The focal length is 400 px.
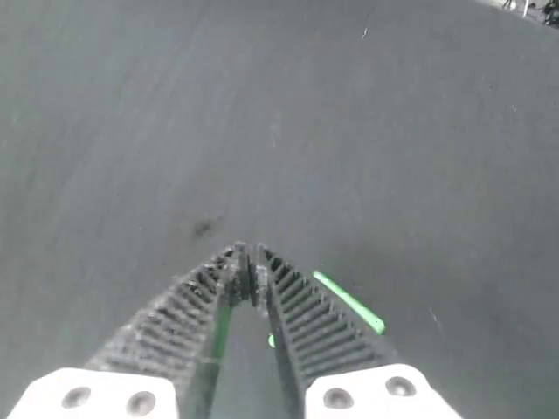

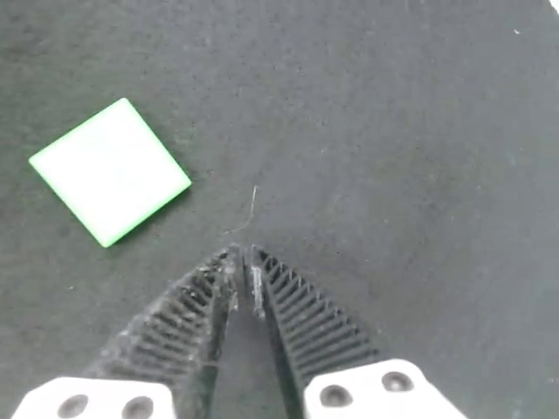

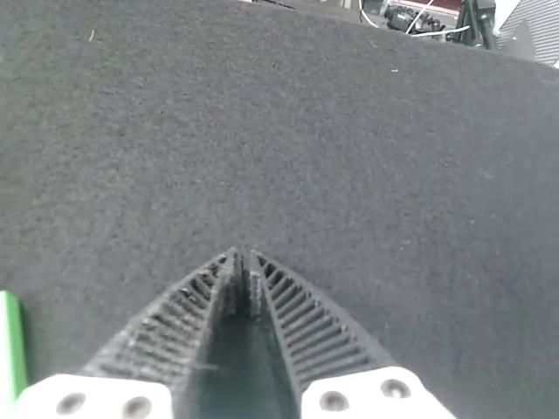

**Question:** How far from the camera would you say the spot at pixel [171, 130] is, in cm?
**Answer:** approx. 14.8 centimetres

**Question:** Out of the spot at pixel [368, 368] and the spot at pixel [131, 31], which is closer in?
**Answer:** the spot at pixel [368, 368]

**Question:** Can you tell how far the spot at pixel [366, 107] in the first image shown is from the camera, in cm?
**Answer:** approx. 20.9 centimetres

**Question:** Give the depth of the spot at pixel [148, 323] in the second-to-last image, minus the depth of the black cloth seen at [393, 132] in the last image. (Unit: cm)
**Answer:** -6.1 centimetres

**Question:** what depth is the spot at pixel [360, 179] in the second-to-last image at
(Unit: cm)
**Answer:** approx. 16.8 centimetres

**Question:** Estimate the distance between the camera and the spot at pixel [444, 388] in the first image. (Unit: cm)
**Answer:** approx. 17.3 centimetres

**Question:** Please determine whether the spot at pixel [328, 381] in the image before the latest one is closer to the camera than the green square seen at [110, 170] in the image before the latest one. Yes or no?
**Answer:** yes

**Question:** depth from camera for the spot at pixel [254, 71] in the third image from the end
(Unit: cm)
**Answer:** approx. 21.4 centimetres

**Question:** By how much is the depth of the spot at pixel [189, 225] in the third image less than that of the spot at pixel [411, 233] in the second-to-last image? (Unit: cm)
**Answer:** 4.4 centimetres

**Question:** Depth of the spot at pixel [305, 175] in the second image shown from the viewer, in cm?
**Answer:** approx. 16.2 centimetres

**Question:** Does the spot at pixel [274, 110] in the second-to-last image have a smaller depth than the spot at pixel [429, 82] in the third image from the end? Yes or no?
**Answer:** yes

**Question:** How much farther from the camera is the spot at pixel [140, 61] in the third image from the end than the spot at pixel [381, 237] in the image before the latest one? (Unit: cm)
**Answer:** 4.3 centimetres

